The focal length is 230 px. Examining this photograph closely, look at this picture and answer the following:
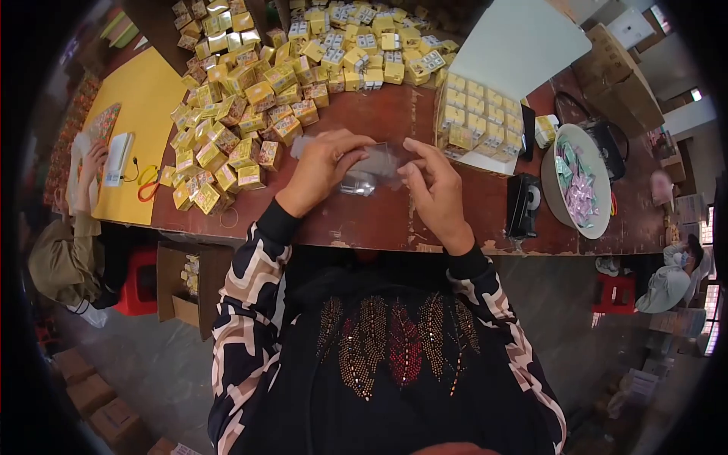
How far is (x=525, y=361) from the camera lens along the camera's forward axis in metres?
0.227

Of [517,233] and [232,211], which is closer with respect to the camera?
[232,211]

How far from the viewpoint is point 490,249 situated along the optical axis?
49.7 centimetres

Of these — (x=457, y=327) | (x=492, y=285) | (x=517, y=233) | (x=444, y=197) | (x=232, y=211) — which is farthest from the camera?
(x=517, y=233)

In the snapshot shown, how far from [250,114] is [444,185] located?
37.7 cm

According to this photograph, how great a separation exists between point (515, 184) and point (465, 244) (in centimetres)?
28.3

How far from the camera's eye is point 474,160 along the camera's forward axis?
1.636ft

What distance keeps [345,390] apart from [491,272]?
0.943 feet

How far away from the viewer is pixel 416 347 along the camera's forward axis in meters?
0.231

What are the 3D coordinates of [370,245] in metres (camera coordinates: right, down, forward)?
(-0.011, 0.037, 0.463)

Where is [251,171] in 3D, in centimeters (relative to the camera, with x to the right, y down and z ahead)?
(-23.9, -10.7, 39.4)

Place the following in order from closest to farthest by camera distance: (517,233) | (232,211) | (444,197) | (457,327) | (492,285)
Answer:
(457,327)
(444,197)
(492,285)
(232,211)
(517,233)

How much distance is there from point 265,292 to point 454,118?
475 mm

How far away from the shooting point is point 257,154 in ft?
1.286

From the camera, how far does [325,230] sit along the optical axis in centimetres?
46.0

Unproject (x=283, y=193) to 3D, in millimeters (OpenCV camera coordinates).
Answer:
(-132, -48, 313)

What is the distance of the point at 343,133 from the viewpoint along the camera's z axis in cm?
30.7

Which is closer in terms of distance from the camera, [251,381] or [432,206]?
[251,381]

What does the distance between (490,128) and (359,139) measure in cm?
30.4

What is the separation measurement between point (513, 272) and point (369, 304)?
1.302m

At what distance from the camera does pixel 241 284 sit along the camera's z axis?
30.2 centimetres

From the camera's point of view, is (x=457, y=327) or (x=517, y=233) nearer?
(x=457, y=327)

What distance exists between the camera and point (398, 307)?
0.285 metres
